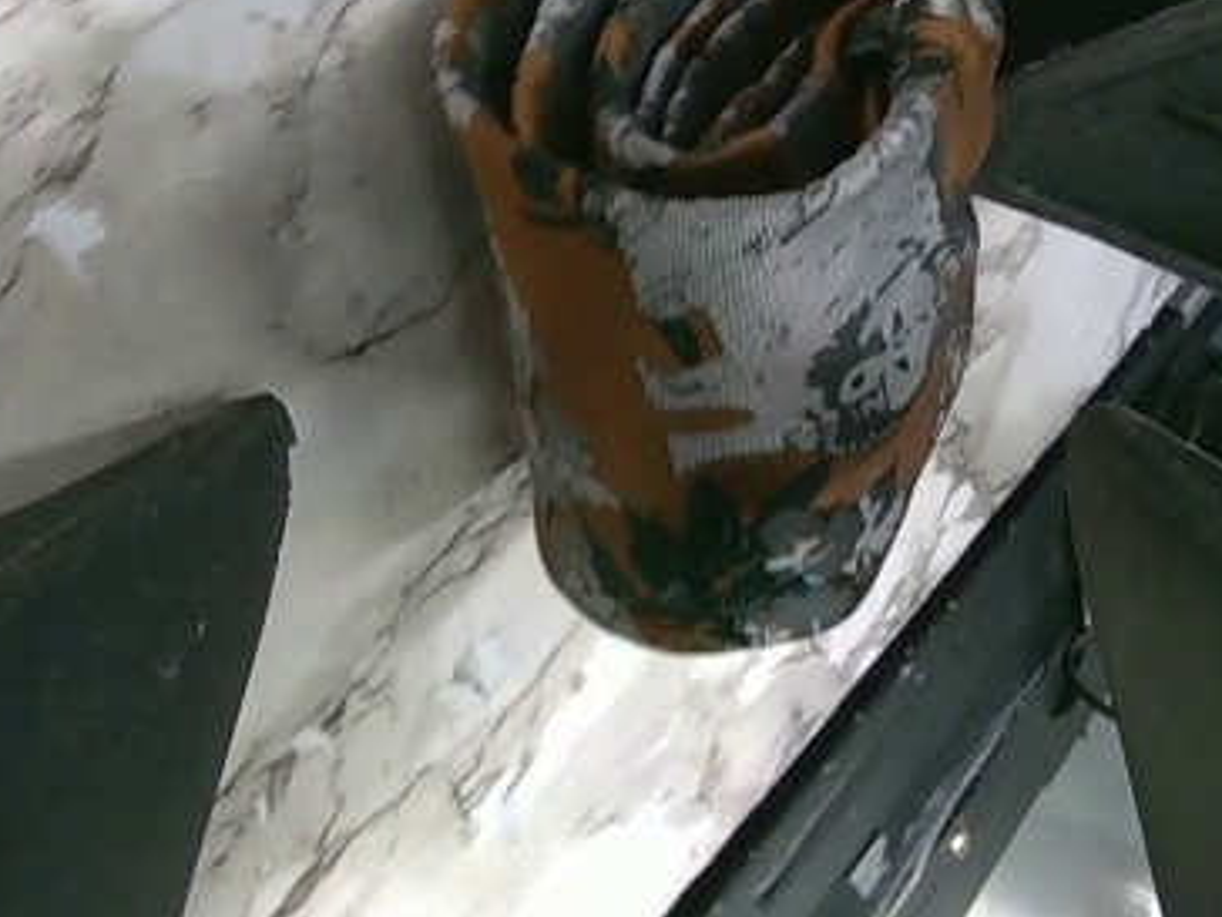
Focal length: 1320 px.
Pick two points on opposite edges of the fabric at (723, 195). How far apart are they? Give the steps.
Actual size ≈ 5.7 cm
Edges: (495, 246), (990, 136)
Size in pixels = √((990 - 495)² + (246 - 136)²) = 507 px
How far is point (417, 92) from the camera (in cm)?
16.2
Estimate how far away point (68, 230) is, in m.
0.129
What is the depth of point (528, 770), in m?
0.209
